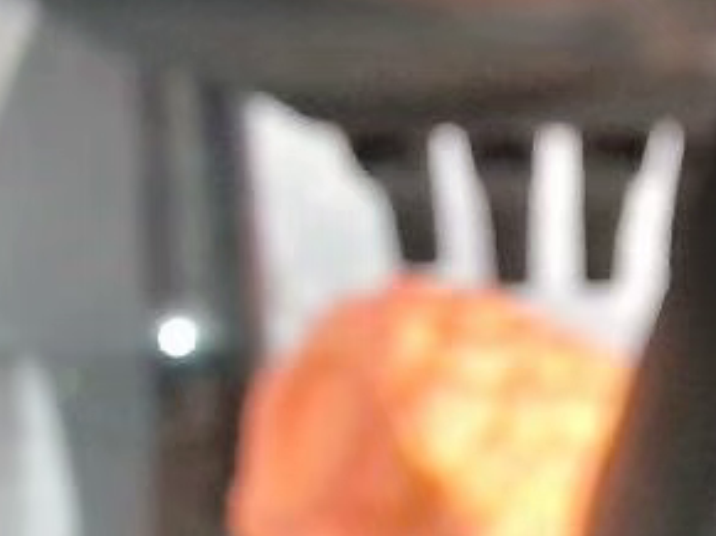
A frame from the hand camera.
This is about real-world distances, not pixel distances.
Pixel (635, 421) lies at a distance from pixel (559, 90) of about 0.033 m.
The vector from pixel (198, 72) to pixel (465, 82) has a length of 0.022 m.
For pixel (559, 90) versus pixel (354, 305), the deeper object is pixel (354, 305).
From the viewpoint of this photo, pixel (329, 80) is 0.069 m away.
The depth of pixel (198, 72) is 0.069 m.
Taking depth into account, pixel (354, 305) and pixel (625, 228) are 0.072 m apart.
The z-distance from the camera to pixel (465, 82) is 0.069 m.
